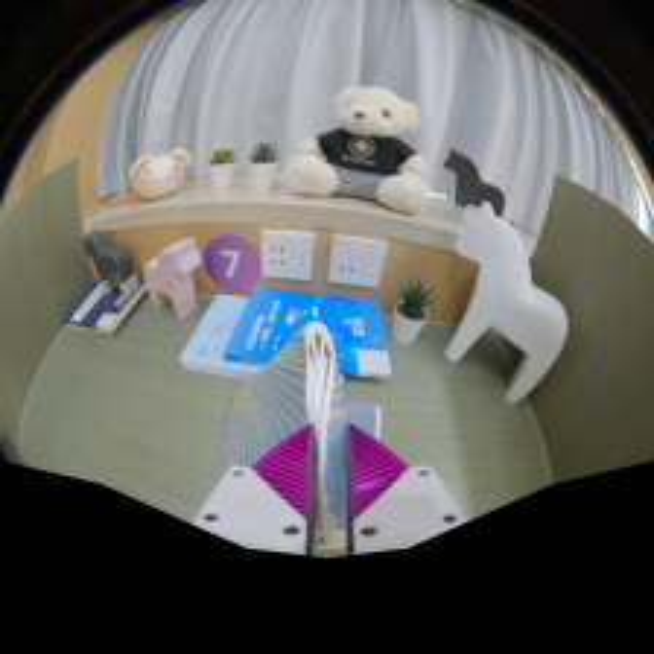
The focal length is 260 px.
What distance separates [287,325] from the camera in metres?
0.400

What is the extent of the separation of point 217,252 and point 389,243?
0.303 meters

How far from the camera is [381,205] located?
409mm

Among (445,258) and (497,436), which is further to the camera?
(445,258)

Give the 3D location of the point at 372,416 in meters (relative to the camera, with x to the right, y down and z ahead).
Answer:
(0.057, 0.116, 0.312)

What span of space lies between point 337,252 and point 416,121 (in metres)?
0.305

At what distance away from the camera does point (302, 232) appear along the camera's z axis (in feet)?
1.289

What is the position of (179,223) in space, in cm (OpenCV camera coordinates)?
(-27.2, -18.9, 38.4)

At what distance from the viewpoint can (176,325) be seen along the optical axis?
410 mm

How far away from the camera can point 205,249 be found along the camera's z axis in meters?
0.417

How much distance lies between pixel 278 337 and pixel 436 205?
1.573ft

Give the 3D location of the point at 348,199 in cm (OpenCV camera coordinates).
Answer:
(3.8, -22.6, 41.9)

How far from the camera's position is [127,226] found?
37.8cm

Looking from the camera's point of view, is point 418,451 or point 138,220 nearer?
point 418,451

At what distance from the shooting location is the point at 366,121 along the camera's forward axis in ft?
0.994

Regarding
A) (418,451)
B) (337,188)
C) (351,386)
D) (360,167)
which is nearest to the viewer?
(418,451)

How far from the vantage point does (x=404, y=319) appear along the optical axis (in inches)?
16.09

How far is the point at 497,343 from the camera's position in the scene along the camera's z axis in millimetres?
466

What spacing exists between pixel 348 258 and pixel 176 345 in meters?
0.326

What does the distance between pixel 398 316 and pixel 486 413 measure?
22.1 centimetres

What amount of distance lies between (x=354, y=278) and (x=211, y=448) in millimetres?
344

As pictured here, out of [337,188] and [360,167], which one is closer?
[360,167]

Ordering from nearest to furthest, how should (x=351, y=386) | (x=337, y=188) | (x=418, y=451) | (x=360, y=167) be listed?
(x=418, y=451), (x=351, y=386), (x=360, y=167), (x=337, y=188)
